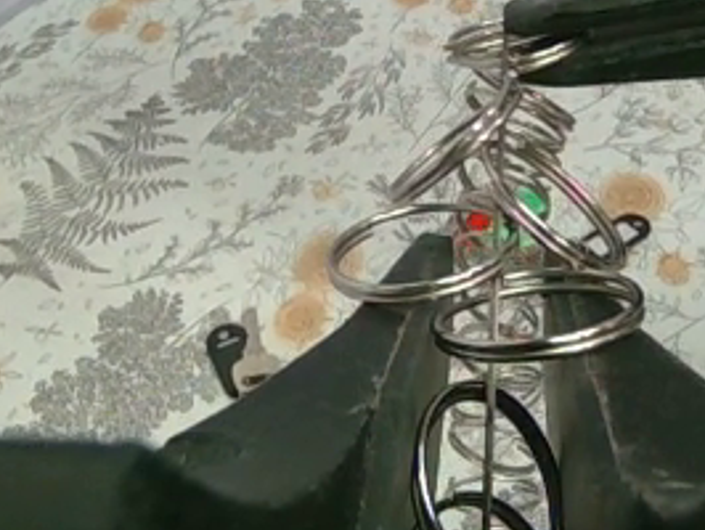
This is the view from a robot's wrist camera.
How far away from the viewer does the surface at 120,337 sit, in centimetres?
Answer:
Approximately 59.4 centimetres.
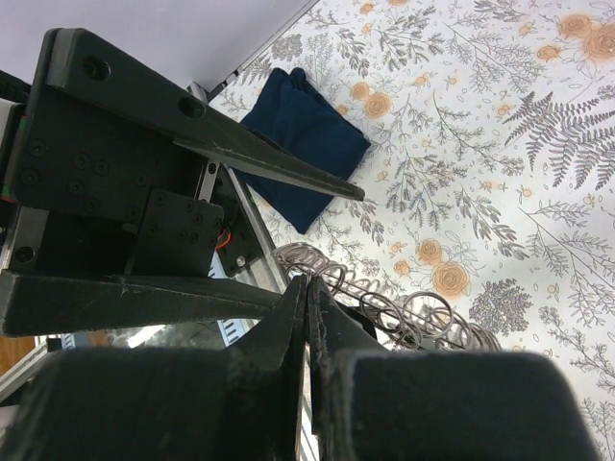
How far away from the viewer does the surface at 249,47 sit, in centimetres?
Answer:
Approximately 72.3 centimetres.
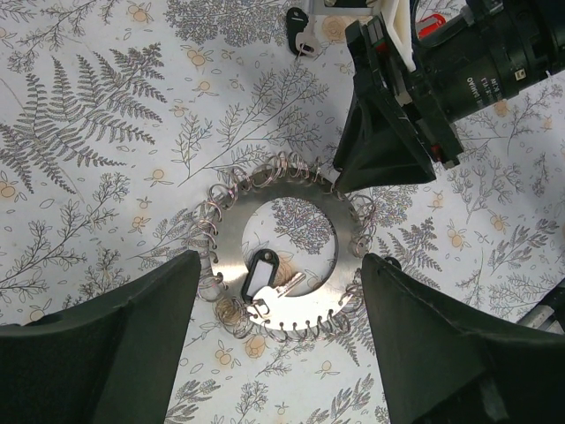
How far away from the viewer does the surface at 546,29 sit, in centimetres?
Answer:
Approximately 17.0 centimetres.
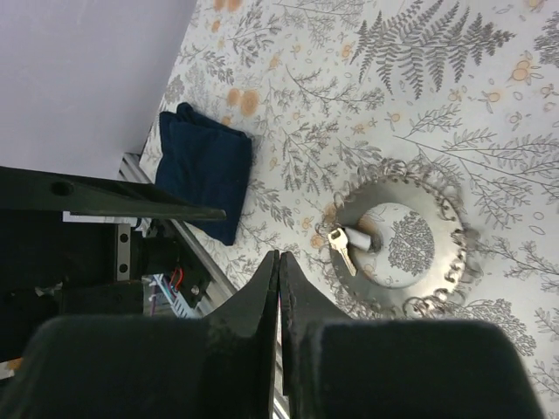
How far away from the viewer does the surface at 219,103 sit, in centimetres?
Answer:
Approximately 54.5 centimetres.
